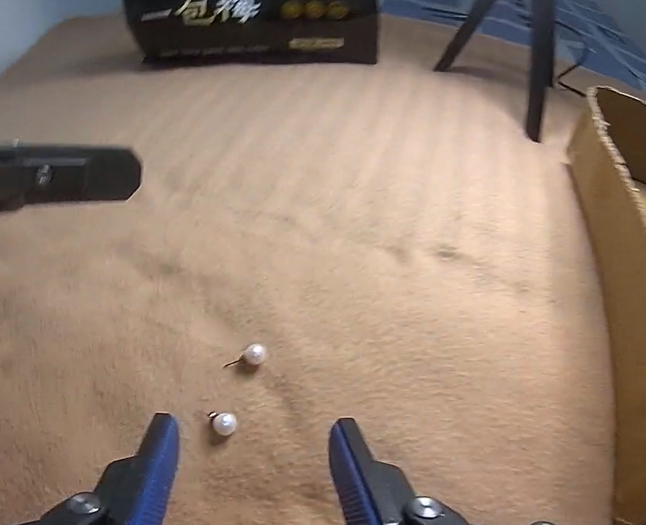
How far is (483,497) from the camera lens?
137mm

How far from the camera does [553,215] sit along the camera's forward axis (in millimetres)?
238

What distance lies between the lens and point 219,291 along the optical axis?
0.196 metres

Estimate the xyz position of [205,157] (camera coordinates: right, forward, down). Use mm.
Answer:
(-75, 268, -71)

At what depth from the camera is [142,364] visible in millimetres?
171

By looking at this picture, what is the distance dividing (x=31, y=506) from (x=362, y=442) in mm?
144

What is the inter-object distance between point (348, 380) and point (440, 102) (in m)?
0.254

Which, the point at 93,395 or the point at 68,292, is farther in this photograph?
the point at 68,292

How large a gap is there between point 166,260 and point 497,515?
0.640ft

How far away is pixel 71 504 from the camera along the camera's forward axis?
0.203 ft

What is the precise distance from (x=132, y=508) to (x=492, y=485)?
134mm

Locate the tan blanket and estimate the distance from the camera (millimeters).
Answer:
(314, 248), 214 millimeters

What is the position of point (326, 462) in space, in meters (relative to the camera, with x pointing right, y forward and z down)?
(0.003, 0.147, 0.074)

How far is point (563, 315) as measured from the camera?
190mm

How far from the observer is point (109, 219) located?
0.759 ft

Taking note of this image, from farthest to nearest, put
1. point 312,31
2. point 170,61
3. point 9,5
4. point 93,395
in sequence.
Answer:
point 9,5, point 170,61, point 312,31, point 93,395

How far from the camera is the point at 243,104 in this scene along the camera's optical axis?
31.3cm

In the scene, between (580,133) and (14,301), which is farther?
(580,133)

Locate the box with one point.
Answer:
[617, 220]
